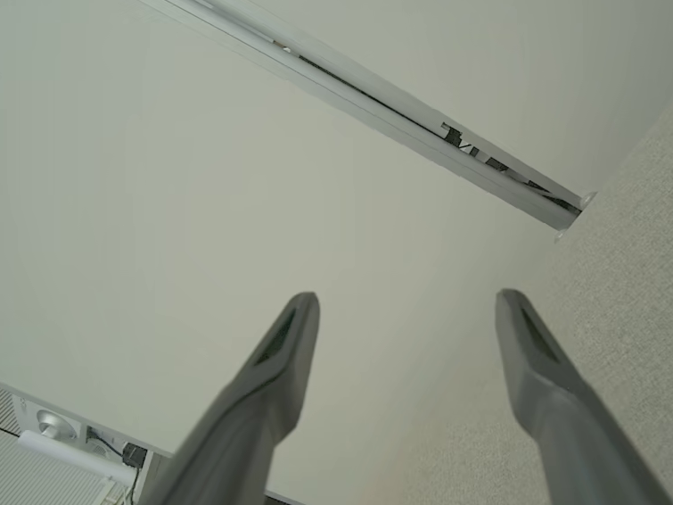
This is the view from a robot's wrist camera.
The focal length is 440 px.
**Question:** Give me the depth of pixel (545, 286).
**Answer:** About 39.1 cm from the camera.

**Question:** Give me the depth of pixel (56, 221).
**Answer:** About 90.2 cm from the camera.

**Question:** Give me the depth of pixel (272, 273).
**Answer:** About 84.6 cm from the camera.

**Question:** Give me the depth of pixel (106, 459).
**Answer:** About 136.1 cm from the camera.

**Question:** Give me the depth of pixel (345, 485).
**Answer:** About 108.7 cm from the camera.

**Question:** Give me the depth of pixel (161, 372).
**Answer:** About 103.5 cm from the camera.

